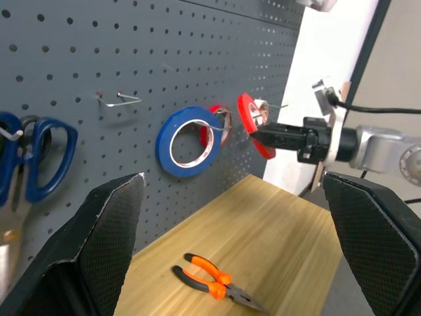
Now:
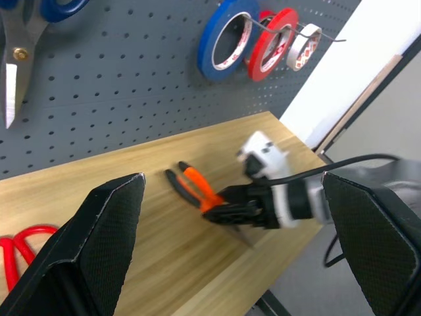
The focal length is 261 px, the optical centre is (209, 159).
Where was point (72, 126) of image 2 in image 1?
hidden
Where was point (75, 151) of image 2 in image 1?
hidden
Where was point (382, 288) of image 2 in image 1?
on the gripper
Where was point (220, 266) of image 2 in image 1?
out of view
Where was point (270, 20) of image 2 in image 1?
[219, 112]
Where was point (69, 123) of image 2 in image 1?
hidden
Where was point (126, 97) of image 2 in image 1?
hidden
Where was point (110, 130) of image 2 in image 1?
hidden
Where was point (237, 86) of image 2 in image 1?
[212, 167]
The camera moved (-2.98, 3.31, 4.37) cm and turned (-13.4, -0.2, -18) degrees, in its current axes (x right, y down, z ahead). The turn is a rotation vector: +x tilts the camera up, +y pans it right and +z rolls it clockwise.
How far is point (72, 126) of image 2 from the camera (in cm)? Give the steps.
Same point in image 1: hidden, so can't triangulate
Estimated depth ≈ 31.9 cm
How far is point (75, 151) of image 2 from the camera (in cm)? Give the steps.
Same point in image 1: hidden, so can't triangulate
Estimated depth ≈ 35.0 cm
